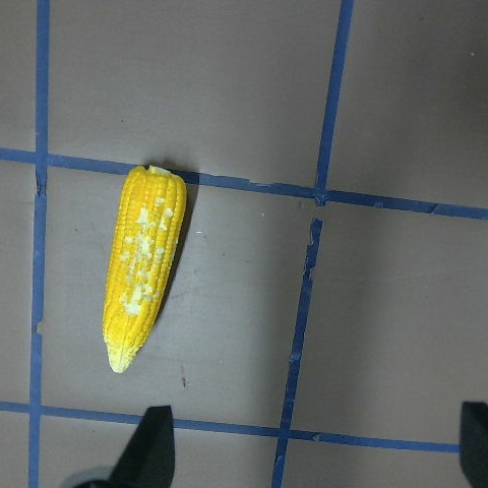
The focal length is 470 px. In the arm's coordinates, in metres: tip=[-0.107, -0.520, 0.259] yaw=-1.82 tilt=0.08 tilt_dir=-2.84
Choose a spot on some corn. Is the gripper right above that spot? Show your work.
Corn: pixel (153, 198)
Spot straight below the gripper: (278, 256)
Offset right in the picture ≈ -0.097 m
Offset up in the picture ≈ 0.057 m
Picture right, in the arm's axes = (cos(yaw), sin(yaw)) = (cos(-1.82), sin(-1.82)) = (-0.247, -0.969)
Picture up, in the arm's axes = (-sin(yaw), cos(yaw)) = (0.969, -0.247)
Move = offset right × picture right + offset up × picture up = -0.097 × (-0.247, -0.969) + 0.057 × (0.969, -0.247) = (0.079, 0.080) m
New position = tip + move = (-0.107, -0.520) + (0.079, 0.080) = (-0.028, -0.440) m
Distance to move = √(0.079² + 0.080²) = 0.112 m
Lined up (within 0.02 m)? 0.112 ≥ 0.02, so no
